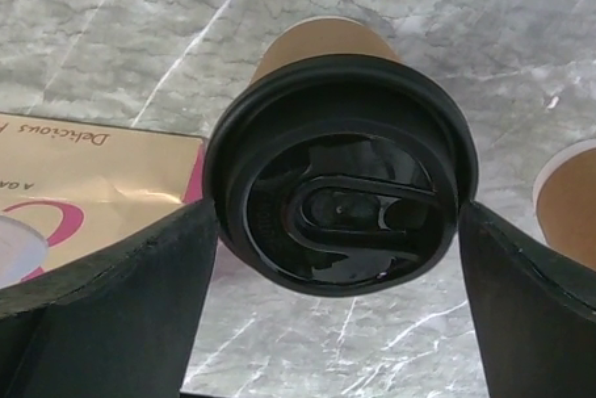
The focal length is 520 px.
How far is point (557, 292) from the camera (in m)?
0.083
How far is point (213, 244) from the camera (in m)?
0.148
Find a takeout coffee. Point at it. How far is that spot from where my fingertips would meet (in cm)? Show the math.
Where the fingertips would meet: pixel (335, 214), depth ≈ 14.9 cm
Takeout coffee: pixel (338, 172), depth ≈ 14.0 cm
Forward = object depth - fingertip depth = 14.0 - 14.9 = -0.9 cm
Right of the fingertips ≈ 0.1 cm
Down from the fingertips ≈ -1.2 cm
Total distance = √(forward² + right² + down²) = √((-0.9)² + 0.1² + (-1.2)²) = 1.5 cm
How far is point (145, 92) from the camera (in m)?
0.243
